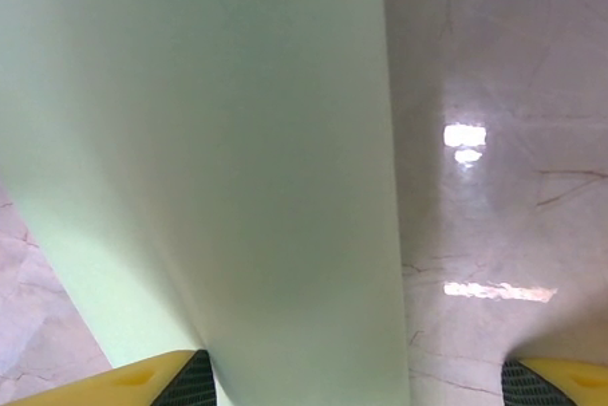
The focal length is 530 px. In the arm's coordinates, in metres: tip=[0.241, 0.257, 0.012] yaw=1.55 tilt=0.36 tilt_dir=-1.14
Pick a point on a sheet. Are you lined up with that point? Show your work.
Sheet: at (202, 122)
Spot straight below the gripper: (370, 361)
Offset right in the picture ≈ -0.026 m
Offset up in the picture ≈ 0.044 m
Picture right, in the arm's axes = (cos(yaw), sin(yaw)) = (cos(1.55), sin(1.55)) = (0.021, 1.000)
Picture up, in the arm's axes = (-sin(yaw), cos(yaw)) = (-1.000, 0.021)
Move = offset right × picture right + offset up × picture up = -0.026 × (0.021, 1.000) + 0.044 × (-1.000, 0.021) = (-0.045, -0.025) m
Goal = tip + move = (0.241, 0.257) + (-0.045, -0.025) = (0.196, 0.232) m
Length of the move = √((-0.045)² + (-0.025)²) = 0.051 m
Lined up (within 0.02 m)? 0.051 ≥ 0.02, so no
